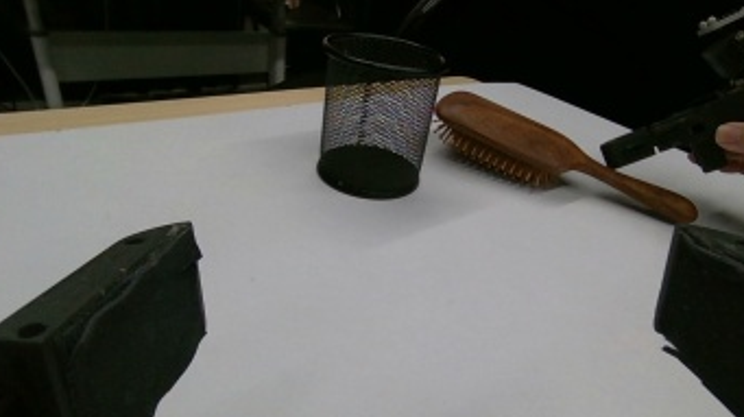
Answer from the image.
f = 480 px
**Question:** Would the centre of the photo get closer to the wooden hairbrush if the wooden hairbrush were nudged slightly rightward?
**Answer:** no

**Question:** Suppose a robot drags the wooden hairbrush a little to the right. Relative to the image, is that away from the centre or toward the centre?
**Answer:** away from the centre

